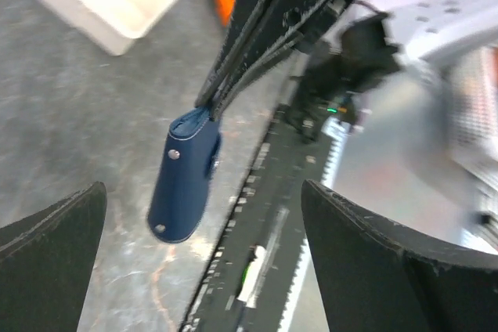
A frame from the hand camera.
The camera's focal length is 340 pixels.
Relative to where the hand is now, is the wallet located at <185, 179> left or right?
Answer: left
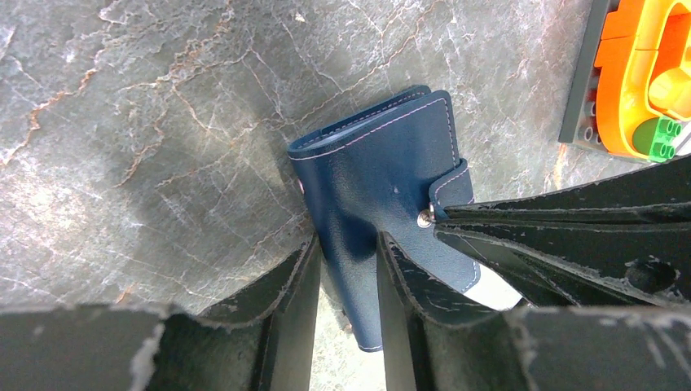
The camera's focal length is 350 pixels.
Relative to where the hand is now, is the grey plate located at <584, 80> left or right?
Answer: right
